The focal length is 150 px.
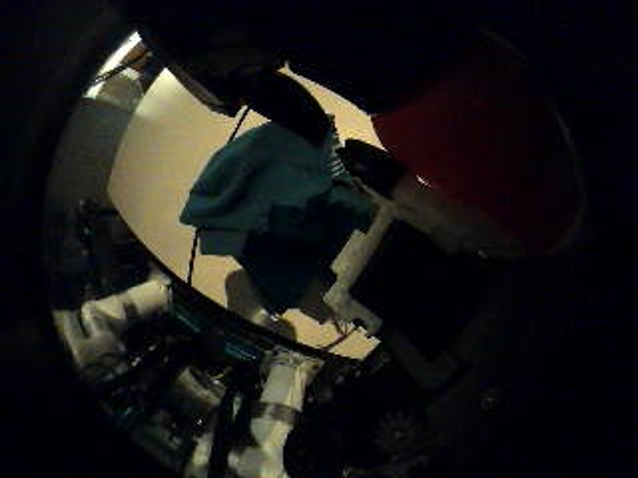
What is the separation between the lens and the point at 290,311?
25.2 centimetres

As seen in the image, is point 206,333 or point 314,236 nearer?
point 314,236

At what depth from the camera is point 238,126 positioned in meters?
0.23

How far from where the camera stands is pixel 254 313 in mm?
257

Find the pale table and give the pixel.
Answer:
(160,170)

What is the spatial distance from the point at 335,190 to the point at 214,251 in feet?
0.70

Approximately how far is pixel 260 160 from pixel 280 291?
0.604 feet

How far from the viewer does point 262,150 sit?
169mm

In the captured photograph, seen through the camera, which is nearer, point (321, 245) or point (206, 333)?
point (321, 245)

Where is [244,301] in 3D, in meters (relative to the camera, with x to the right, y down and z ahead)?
(-0.141, 0.127, 0.257)

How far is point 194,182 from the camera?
0.25 meters

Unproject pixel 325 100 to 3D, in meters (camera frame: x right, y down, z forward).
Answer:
(0.016, -0.258, 0.224)

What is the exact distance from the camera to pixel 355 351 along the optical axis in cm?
24.7

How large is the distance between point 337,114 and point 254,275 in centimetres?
31.1

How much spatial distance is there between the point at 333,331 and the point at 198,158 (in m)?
0.45

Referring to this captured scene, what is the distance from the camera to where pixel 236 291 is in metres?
0.26

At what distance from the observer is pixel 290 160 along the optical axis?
6.92 inches

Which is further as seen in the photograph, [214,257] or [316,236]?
[214,257]
